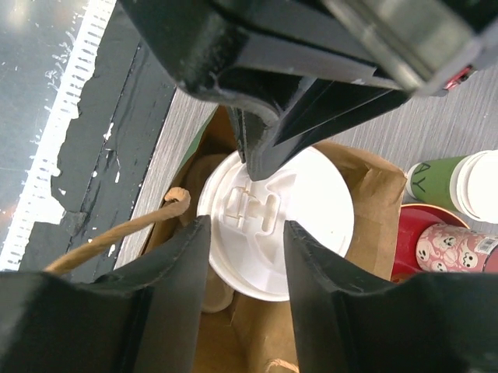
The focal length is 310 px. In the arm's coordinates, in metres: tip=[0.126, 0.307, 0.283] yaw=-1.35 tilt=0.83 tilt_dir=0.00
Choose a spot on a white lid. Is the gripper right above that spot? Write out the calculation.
White lid: pixel (483, 179)
Going straight down, the gripper lands at: (242, 221)
Offset right in the image ≈ 0.321 m
Offset up in the image ≈ 0.014 m
Image right, in the arm's axes = (cos(yaw), sin(yaw)) = (cos(-1.35), sin(-1.35)) = (0.219, -0.976)
Image up, in the arm's axes = (-sin(yaw), cos(yaw)) = (0.976, 0.219)
Move = offset right × image right + offset up × image up = 0.321 × (0.219, -0.976) + 0.014 × (0.976, 0.219) = (0.084, -0.310) m
Target = tip + move = (0.126, 0.307) + (0.084, -0.310) = (0.210, -0.003) m
Length of the move = √(0.084² + (-0.310)²) = 0.321 m
Lined up (within 0.02 m)? 0.321 ≥ 0.02, so no
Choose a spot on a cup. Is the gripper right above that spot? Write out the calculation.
Cup: pixel (447, 248)
Going straight down, the gripper lands at: (242, 221)
Offset right in the image ≈ 0.337 m
Offset up in the image ≈ -0.086 m
Image right, in the arm's axes = (cos(yaw), sin(yaw)) = (cos(-1.35), sin(-1.35)) = (0.219, -0.976)
Image up, in the arm's axes = (-sin(yaw), cos(yaw)) = (0.976, 0.219)
Move = offset right × image right + offset up × image up = 0.337 × (0.219, -0.976) + (-0.086) × (0.976, 0.219) = (-0.010, -0.348) m
Target = tip + move = (0.126, 0.307) + (-0.010, -0.348) = (0.116, -0.041) m
Length of the move = √((-0.010)² + (-0.348)²) = 0.348 m
Lined up (within 0.02 m)? 0.348 ≥ 0.02, so no
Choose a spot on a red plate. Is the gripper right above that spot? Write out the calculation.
Red plate: pixel (417, 217)
Going straight down, the gripper lands at: (242, 221)
Offset right in the image ≈ 0.340 m
Offset up in the image ≈ -0.052 m
Image right, in the arm's axes = (cos(yaw), sin(yaw)) = (cos(-1.35), sin(-1.35)) = (0.219, -0.976)
Image up, in the arm's axes = (-sin(yaw), cos(yaw)) = (0.976, 0.219)
Move = offset right × image right + offset up × image up = 0.340 × (0.219, -0.976) + (-0.052) × (0.976, 0.219) = (0.024, -0.343) m
Target = tip + move = (0.126, 0.307) + (0.024, -0.343) = (0.150, -0.036) m
Length of the move = √(0.024² + (-0.343)²) = 0.344 m
Lined up (within 0.02 m)? 0.344 ≥ 0.02, so no
